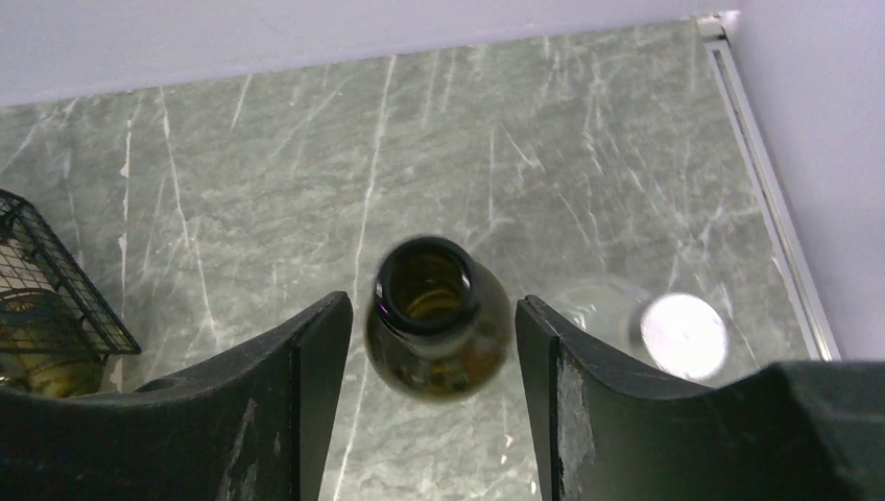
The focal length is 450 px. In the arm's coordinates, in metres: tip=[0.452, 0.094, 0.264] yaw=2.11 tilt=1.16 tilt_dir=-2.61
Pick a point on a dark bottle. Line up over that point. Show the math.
Dark bottle: pixel (413, 326)
Going straight down, the gripper lands at: (433, 305)
Error right in the picture ≈ -0.004 m
Error up in the picture ≈ -0.010 m
Picture right, in the arm's axes = (cos(yaw), sin(yaw)) = (cos(2.11), sin(2.11)) = (-0.513, 0.858)
Picture up, in the arm's axes = (-sin(yaw), cos(yaw)) = (-0.858, -0.513)
Move = error right * picture right + error up * picture up = -0.004 * (-0.513, 0.858) + (-0.010) * (-0.858, -0.513) = (0.011, 0.002) m
Goal = tip + move = (0.452, 0.094) + (0.011, 0.002) = (0.463, 0.096) m
Length of the move = sqrt(0.011^2 + 0.002^2) = 0.011 m
Lined up before the move (within 0.02 m)? 0.011 < 0.02, so yes
